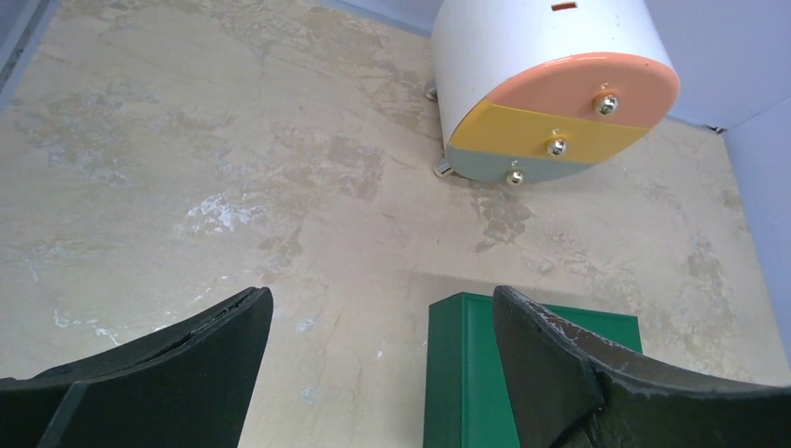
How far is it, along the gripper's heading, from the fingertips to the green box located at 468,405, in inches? 1.7 in.
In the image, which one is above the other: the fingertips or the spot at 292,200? The spot at 292,200.
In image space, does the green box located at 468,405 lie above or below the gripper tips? Below.
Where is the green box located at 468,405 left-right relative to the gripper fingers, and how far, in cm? Right by 6.8 cm.
